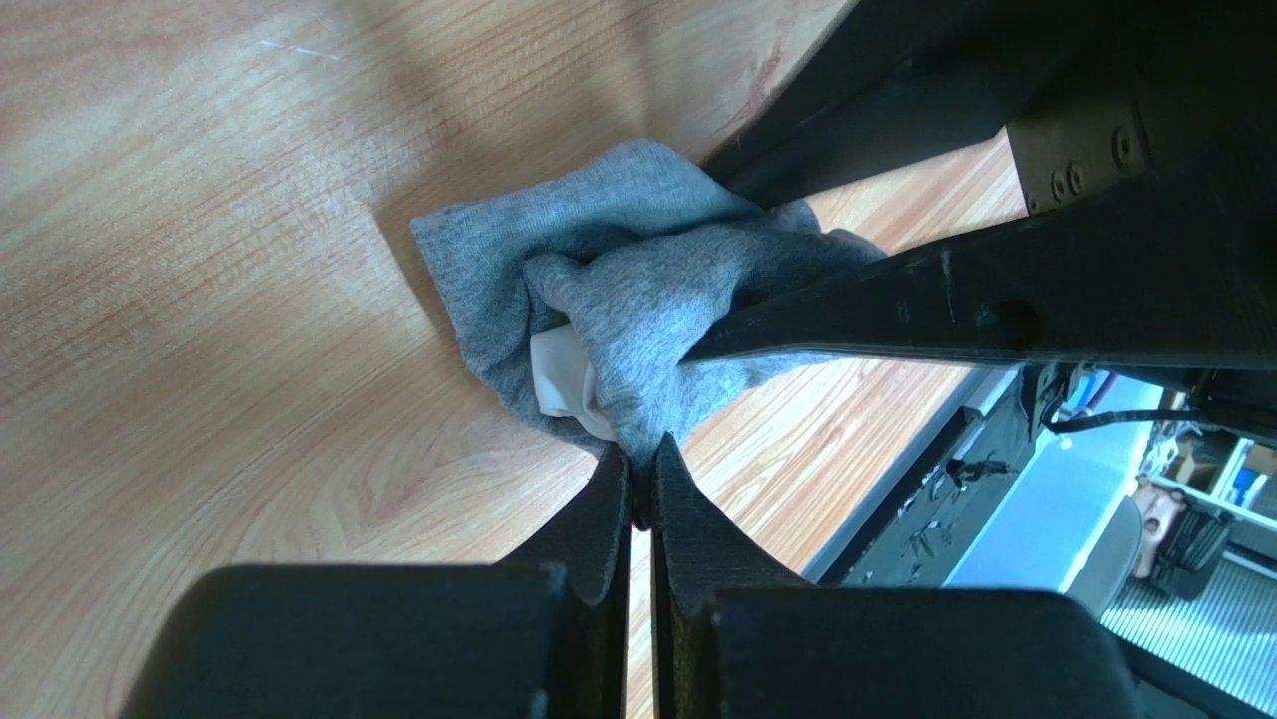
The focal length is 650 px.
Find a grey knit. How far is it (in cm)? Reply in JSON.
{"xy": [627, 251], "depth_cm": 12.2}
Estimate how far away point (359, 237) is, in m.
0.12
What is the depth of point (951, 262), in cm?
9.3
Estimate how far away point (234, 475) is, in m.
0.12
